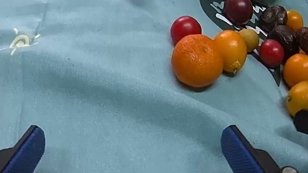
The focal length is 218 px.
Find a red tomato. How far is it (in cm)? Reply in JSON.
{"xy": [185, 28], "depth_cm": 19.9}
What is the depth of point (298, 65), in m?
0.17
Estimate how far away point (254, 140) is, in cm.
13.7
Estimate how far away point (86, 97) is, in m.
0.16
